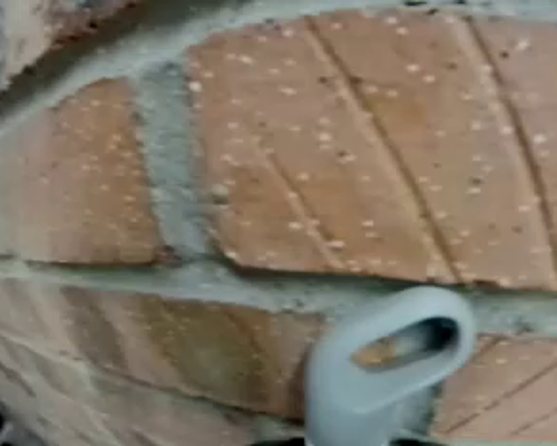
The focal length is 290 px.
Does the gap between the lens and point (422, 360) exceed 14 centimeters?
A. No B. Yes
A
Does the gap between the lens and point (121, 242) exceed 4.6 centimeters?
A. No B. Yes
B
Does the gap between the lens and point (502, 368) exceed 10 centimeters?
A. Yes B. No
B
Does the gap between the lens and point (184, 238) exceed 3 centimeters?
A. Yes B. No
A
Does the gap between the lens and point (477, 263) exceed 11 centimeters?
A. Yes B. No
B
